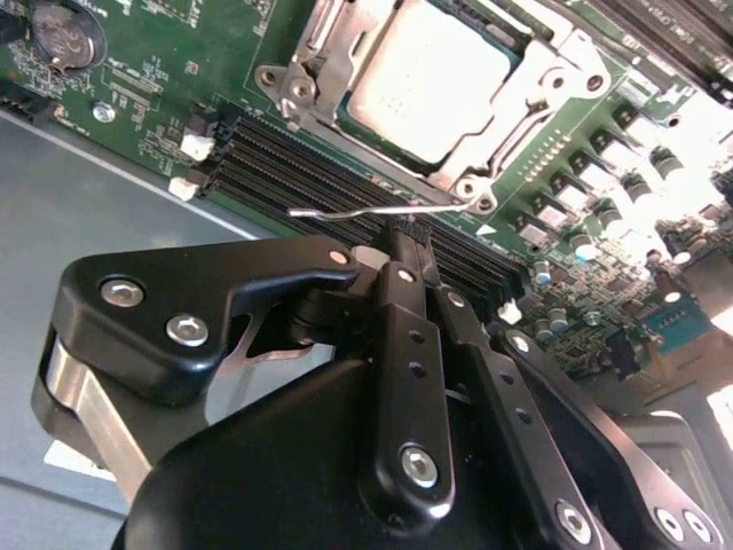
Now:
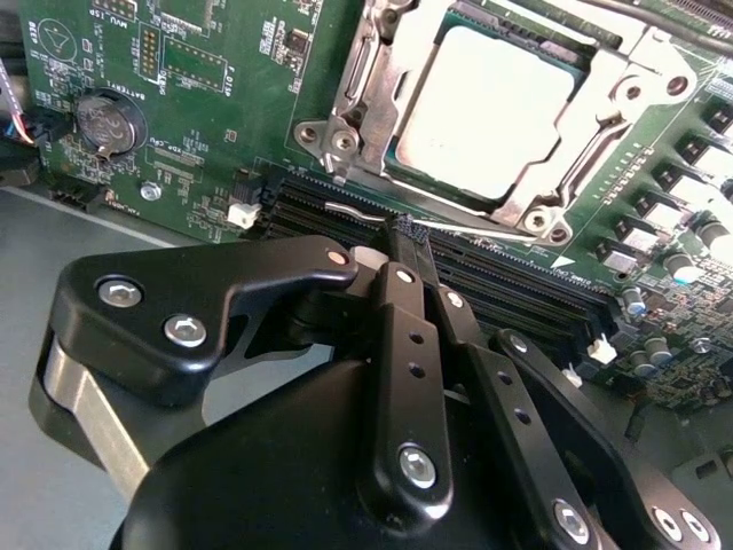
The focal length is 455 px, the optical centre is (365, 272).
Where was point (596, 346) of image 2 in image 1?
[505, 308]
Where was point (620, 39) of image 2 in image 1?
[552, 33]
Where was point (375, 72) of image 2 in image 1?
[336, 27]
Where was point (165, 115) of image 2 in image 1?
[126, 36]
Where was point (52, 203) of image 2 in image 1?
out of view
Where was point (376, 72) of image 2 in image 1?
[337, 27]
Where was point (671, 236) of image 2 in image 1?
[578, 217]
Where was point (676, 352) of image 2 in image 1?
[572, 323]
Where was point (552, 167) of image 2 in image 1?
[485, 141]
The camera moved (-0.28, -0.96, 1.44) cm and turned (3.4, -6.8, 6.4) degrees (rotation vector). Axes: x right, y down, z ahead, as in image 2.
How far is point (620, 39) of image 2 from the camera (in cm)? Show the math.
In image 1: (552, 33)
Lens distortion: small
Corrected for the turn = (552, 33) rotated by (-3.4, 6.8, -6.4) degrees = (584, 32)
Shift in x = 584 - 620 = -36 px
Pixels from centre = 584 - 365 = 219 px
Depth = (focal length · move right - pixels from centre · move ahead) / shift = (455 · (-0.28) - 219 · 1.44) / (-36) = (-127.4 - 315.36) / (-36) = -442.76 / (-36) = 12.3 cm
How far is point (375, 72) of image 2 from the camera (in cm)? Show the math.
In image 1: (336, 27)
Lens distortion: small
Corrected for the turn = (336, 27) rotated by (-3.4, 6.8, -6.4) degrees = (365, 63)
Shift in x = 365 - 375 = -10 px
Pixels from centre = 365 - 365 = 0 px
Depth = (focal length · move right - pixels from centre · move ahead) / shift = (455 · (-0.28) - 0 · 1.44) / (-10) = (-127.4 - 0) / (-10) = -127.4 / (-10) = 12.7 cm
